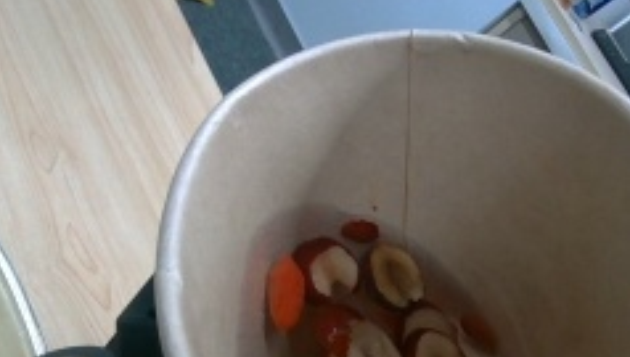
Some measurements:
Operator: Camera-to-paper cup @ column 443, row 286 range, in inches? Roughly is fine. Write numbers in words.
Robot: five inches
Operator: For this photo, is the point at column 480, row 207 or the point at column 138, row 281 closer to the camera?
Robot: the point at column 480, row 207
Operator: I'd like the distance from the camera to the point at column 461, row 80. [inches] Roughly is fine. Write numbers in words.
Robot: four inches
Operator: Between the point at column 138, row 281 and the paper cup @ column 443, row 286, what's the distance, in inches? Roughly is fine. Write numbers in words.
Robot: twelve inches
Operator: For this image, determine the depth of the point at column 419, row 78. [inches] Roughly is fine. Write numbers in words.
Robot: four inches
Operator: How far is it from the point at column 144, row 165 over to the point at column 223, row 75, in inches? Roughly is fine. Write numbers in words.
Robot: forty-six inches
